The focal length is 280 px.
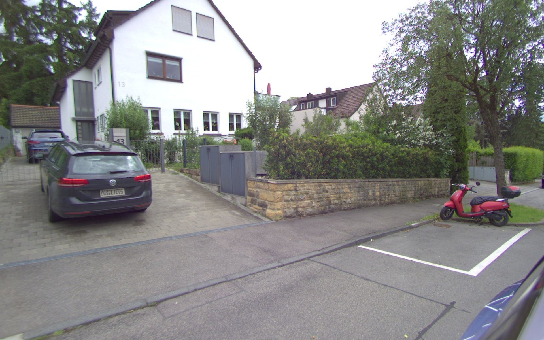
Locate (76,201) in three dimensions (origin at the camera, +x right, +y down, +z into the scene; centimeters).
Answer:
(-335, 57, 491)

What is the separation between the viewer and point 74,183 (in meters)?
4.86

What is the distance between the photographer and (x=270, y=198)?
697 centimetres

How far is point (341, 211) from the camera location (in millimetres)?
8352

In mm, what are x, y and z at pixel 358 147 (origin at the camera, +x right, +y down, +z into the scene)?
(3081, -627, 9574)

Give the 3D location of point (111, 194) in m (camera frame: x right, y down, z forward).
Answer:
(-2.93, 0.50, 5.25)

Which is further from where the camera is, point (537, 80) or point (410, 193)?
point (410, 193)

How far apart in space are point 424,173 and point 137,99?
14.8m

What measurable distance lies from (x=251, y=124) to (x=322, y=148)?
9.32ft

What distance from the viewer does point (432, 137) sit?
14892 mm

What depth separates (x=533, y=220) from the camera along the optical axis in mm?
8064

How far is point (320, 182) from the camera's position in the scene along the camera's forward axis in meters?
7.81

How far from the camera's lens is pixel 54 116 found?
1014 inches

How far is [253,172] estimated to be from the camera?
25.8ft

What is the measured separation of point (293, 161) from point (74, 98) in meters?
18.3

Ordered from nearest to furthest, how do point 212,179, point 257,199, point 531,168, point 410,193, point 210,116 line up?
point 257,199, point 212,179, point 410,193, point 210,116, point 531,168

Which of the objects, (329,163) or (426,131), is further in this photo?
(426,131)

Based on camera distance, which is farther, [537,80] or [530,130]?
[530,130]

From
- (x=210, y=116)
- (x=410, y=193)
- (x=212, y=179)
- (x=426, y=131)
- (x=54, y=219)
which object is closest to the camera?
(x=54, y=219)

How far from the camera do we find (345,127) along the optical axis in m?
17.9

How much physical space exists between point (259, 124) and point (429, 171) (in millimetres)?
8662

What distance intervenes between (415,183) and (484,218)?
12.9 ft

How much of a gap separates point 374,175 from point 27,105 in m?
32.2
